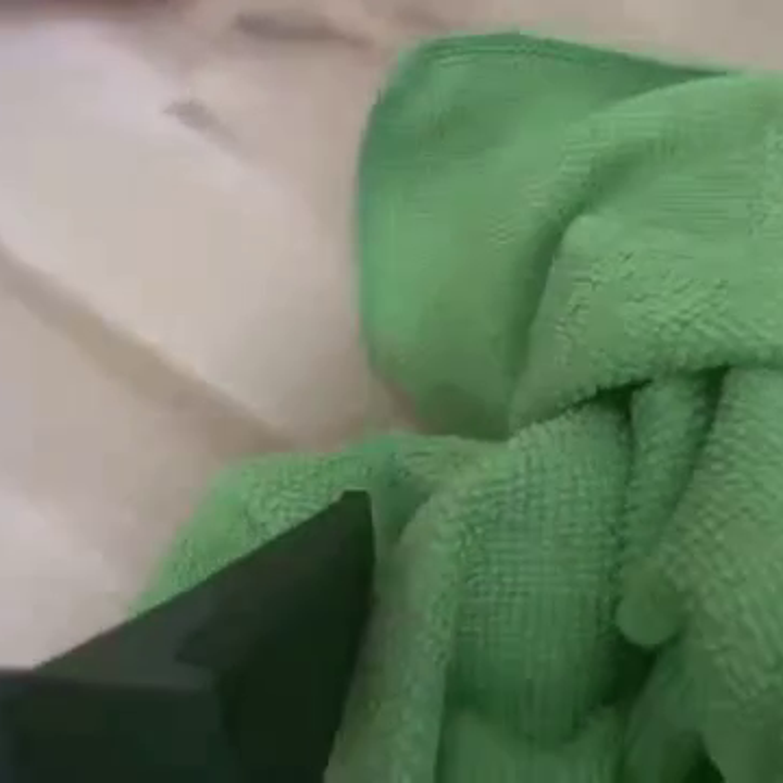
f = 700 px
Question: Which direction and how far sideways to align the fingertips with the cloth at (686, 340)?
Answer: 14 mm to the right.

